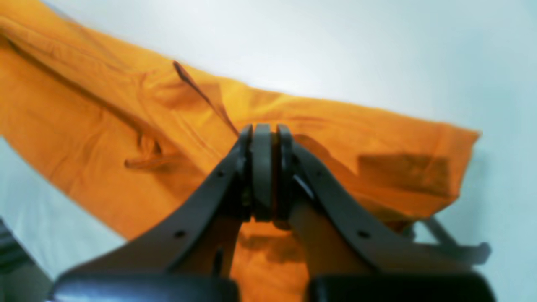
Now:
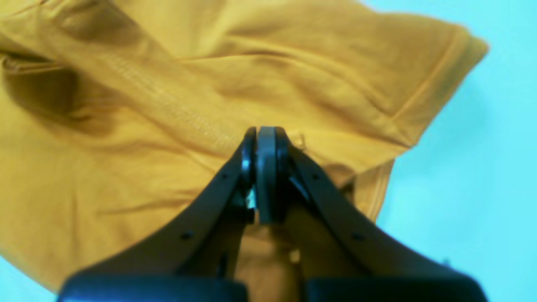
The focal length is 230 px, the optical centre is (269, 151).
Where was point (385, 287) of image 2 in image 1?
on the gripper
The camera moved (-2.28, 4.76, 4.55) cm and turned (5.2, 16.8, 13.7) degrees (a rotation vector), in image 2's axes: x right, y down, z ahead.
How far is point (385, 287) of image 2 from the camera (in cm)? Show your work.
Same point in image 1: it moves with the camera, so can't triangulate
Depth ~ 3.7 cm
